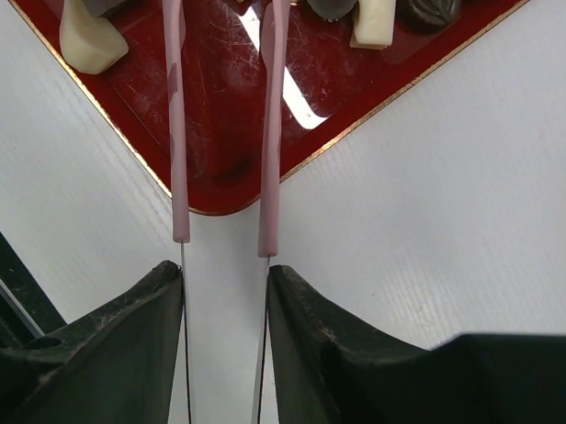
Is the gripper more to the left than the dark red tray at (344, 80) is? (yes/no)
Yes
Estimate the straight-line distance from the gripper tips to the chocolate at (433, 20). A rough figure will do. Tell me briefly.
6 inches from the fingertips.
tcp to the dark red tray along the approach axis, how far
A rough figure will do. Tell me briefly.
It's 4 inches.
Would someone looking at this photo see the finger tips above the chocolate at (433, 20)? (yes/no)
No.
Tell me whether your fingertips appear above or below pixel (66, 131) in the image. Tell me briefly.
In the image, the fingertips are below pixel (66, 131).
